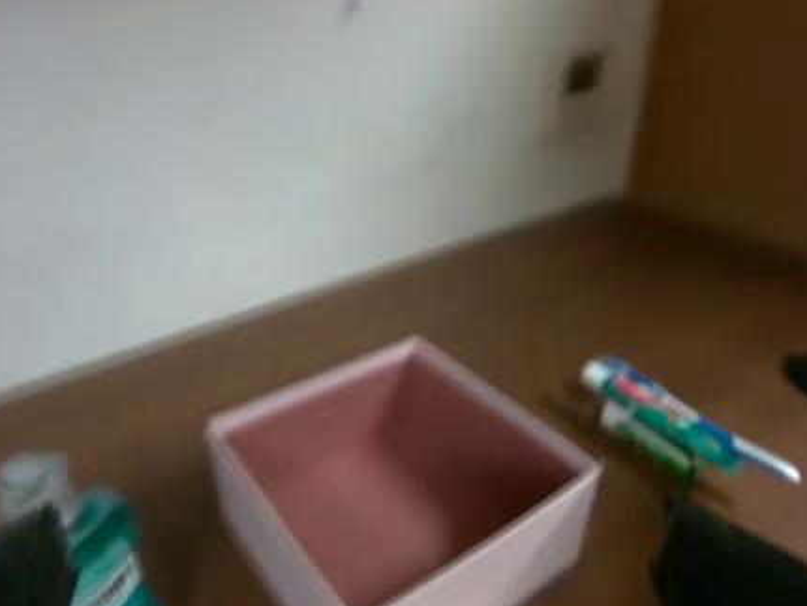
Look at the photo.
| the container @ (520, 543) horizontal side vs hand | Right |
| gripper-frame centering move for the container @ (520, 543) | Right by 9 cm and down by 20 cm |
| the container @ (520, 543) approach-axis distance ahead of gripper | 19 cm |
